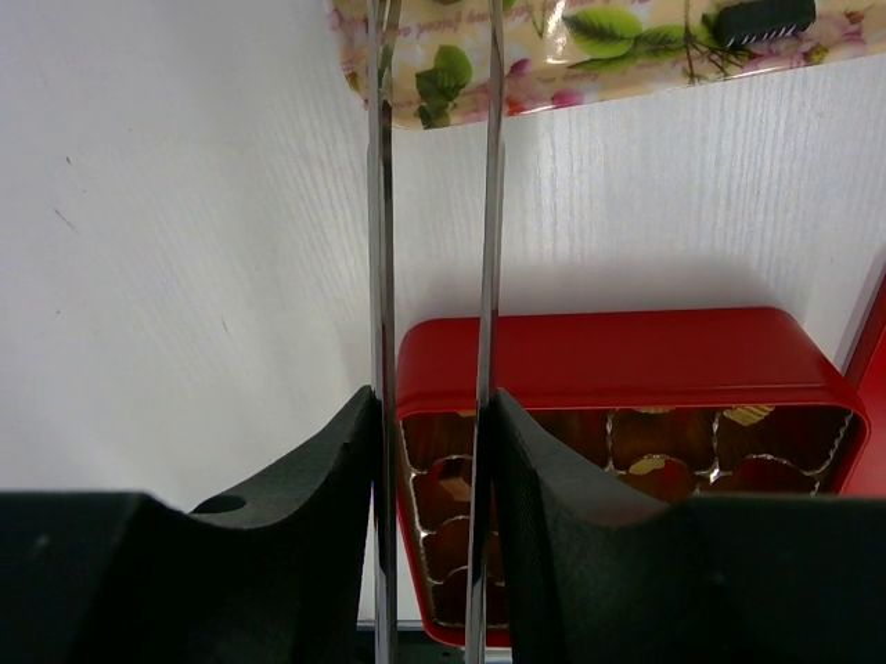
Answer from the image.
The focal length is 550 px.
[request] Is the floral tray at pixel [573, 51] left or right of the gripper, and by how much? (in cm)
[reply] right 4.8
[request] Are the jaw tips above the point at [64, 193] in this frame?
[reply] no
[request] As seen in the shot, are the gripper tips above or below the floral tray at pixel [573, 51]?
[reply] below
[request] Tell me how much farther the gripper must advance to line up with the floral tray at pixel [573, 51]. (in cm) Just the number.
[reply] 10.8
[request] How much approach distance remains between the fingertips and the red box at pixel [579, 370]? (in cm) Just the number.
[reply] 4.3
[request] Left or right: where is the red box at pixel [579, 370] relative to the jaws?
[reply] right
